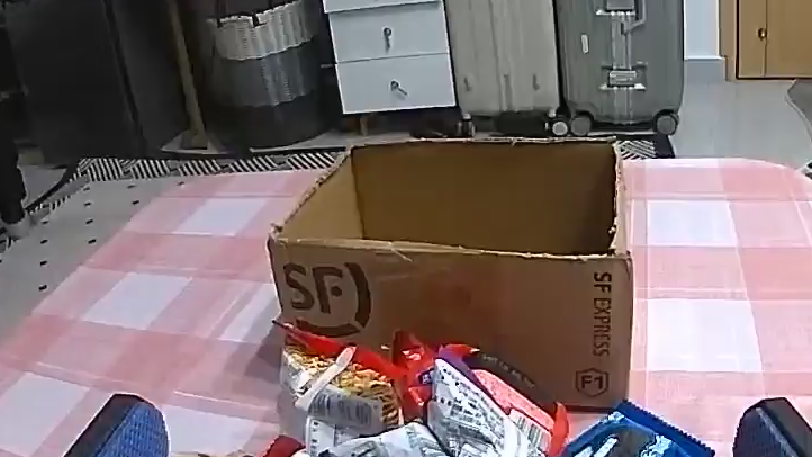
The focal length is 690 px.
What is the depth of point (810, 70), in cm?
225.9
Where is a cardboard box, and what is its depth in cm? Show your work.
Location: (390, 259)
Edge pixels: (273, 274), (632, 274)
Size in the image = 632 - 273 = 359 px
Physical size: about 19.9 cm
Distance from the camera = focal length * physical size / size in the image = 690 * 19.9 / 359 = 38.2 cm
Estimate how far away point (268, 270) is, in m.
0.57
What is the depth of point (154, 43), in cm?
224.9
